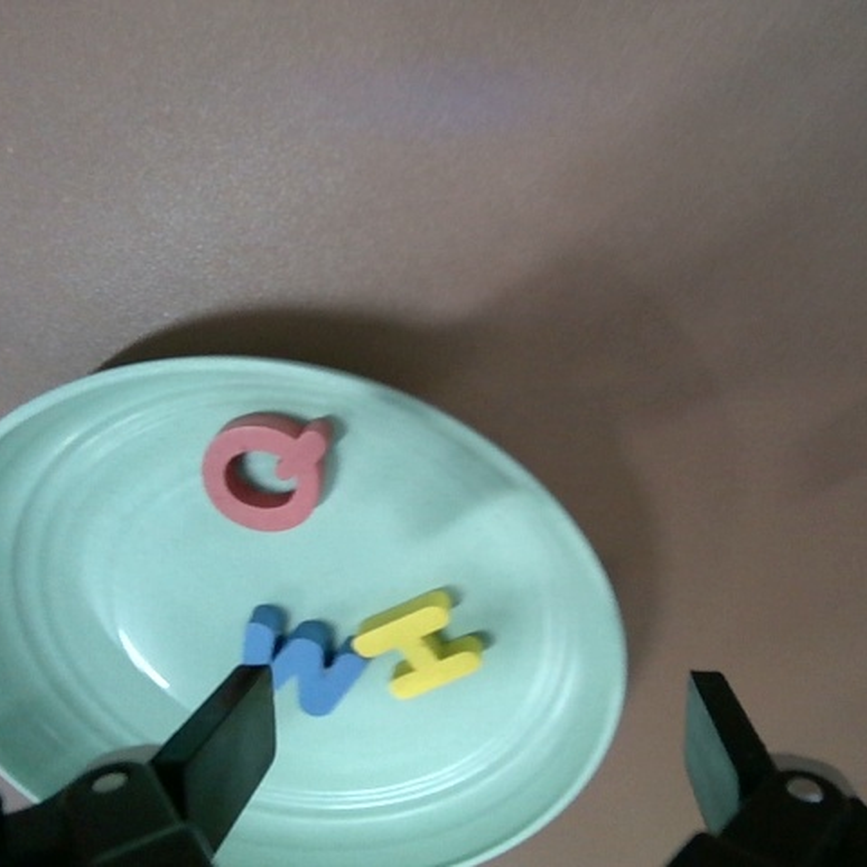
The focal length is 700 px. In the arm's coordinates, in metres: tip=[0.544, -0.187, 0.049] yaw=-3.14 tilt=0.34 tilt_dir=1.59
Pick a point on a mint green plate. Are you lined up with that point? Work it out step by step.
Mint green plate: pixel (100, 587)
Spot straight below the gripper: (489, 576)
Offset right in the picture ≈ -0.119 m
Offset up in the picture ≈ -0.002 m
Picture right, in the arm's axes = (cos(yaw), sin(yaw)) = (cos(-3.14), sin(-3.14)) = (-1.000, -0.002)
Picture up, in the arm's axes = (-sin(yaw), cos(yaw)) = (0.002, -1.000)
Move = offset right * picture right + offset up * picture up = -0.119 * (-1.000, -0.002) + (-0.002) * (0.002, -1.000) = (0.119, 0.002) m
New position = tip + move = (0.544, -0.187) + (0.119, 0.002) = (0.663, -0.185) m
Distance to move = sqrt(0.119^2 + 0.002^2) = 0.119 m
Lined up (within 0.02 m)? 0.119 >= 0.02, so no
